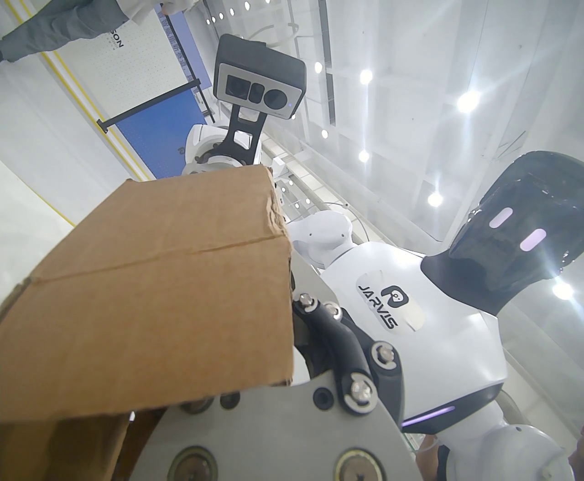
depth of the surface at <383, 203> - 4976 millimetres
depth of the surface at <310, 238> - 500 millimetres
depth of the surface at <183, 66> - 2120 millimetres
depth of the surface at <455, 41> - 2687 millimetres
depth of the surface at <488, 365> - 257 millimetres
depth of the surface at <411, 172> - 4171 millimetres
